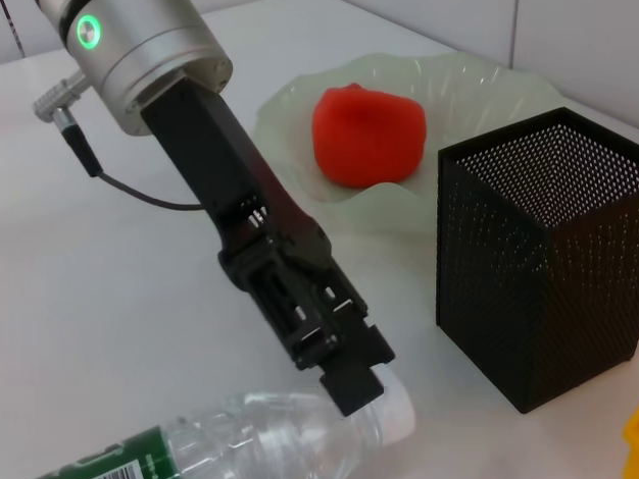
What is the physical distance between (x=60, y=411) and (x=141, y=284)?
97mm

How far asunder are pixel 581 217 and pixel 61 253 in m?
0.339

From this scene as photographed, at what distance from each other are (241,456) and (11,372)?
0.183 metres

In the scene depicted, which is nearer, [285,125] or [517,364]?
[517,364]

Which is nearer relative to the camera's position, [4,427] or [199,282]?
[4,427]

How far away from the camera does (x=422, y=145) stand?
450mm

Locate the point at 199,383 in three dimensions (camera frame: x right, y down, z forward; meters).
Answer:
(-0.063, 0.076, 0.325)

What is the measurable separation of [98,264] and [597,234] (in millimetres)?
310

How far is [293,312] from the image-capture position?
0.756 ft

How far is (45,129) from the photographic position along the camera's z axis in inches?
23.20

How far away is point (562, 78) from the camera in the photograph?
0.548 meters

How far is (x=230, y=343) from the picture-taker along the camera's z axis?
34.6 cm

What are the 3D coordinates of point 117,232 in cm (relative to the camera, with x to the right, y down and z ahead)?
(-14.3, -0.5, 44.3)

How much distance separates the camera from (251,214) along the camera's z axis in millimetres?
241

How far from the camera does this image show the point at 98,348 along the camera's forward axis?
13.89 inches

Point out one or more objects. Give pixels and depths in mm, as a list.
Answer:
- fruit plate (472, 76): 499 mm
- orange (370, 132): 433 mm

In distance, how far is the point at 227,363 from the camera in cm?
33.5

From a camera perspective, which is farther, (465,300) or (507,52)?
(507,52)
